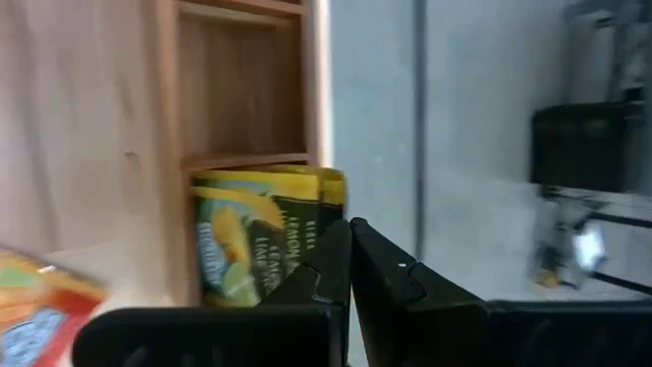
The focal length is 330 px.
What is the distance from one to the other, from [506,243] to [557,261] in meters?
0.724

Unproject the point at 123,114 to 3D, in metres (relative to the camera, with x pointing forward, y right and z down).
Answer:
(0.174, -0.106, -0.035)

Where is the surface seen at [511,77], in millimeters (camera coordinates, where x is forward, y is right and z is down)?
(1920, 1092, -599)

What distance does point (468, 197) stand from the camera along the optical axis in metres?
1.803

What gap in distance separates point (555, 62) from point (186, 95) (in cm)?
268.6

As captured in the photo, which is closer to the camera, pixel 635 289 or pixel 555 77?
pixel 555 77

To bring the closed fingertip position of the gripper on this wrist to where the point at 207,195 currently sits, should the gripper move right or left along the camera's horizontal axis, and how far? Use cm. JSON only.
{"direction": "left", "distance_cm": 6.4}

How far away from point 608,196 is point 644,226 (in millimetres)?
325

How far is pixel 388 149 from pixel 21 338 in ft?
4.469

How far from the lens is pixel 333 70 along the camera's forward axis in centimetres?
124.1

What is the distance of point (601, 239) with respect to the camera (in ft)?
8.835

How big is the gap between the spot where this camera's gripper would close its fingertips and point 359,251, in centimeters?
2.2

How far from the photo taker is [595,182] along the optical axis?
6.099 ft

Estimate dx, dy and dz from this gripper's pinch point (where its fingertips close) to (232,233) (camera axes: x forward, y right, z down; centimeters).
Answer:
(3.8, -5.1, 0.5)

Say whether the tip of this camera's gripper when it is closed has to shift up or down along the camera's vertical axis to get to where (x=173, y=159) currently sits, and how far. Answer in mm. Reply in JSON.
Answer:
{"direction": "up", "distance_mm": 28}

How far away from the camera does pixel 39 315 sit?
0.522ft

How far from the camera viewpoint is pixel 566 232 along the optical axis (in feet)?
8.102

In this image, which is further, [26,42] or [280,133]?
[280,133]

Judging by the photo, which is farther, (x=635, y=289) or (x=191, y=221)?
(x=635, y=289)

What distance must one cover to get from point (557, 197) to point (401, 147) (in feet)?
4.932

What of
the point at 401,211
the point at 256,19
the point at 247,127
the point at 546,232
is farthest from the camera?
the point at 546,232

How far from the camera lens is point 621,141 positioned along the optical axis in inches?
68.16

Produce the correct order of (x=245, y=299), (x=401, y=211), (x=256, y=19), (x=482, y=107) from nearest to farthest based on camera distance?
(x=245, y=299) < (x=256, y=19) < (x=401, y=211) < (x=482, y=107)

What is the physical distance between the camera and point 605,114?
1767mm

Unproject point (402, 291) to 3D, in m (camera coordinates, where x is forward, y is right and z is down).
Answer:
(0.063, 0.015, 0.021)

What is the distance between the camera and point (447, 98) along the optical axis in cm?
162.3

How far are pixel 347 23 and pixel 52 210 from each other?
4.163ft
